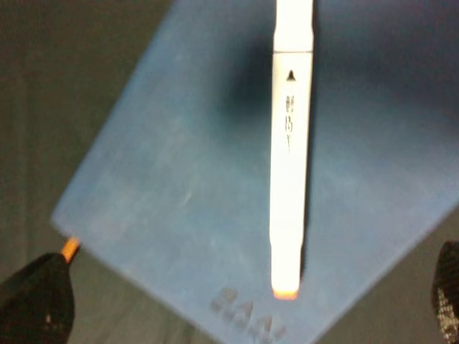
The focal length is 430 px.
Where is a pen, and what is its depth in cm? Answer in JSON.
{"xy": [290, 165], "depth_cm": 17.8}
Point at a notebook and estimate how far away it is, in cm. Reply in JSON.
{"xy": [173, 186], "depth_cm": 20.5}
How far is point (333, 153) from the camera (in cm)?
17.6
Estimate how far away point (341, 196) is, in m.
0.18
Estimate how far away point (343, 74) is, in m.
0.17
